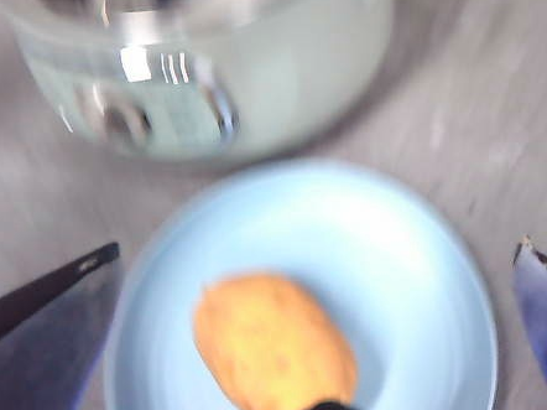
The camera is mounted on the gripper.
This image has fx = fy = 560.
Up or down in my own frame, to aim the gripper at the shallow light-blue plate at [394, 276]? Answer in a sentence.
In gripper coordinates, pointing straight at the shallow light-blue plate at [394, 276] requires the gripper to move down.
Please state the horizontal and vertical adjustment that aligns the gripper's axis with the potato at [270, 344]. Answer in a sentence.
The alignment correction needed for the potato at [270, 344] in the end effector's frame is 23 millimetres to the left and 106 millimetres down.
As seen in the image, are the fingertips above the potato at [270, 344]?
Yes.
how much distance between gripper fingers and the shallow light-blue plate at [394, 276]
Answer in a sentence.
Distance from the claw tips to the shallow light-blue plate at [394, 276] is estimated at 200 millimetres.
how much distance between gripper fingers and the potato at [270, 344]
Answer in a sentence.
Distance from the claw tips to the potato at [270, 344] is estimated at 143 millimetres.
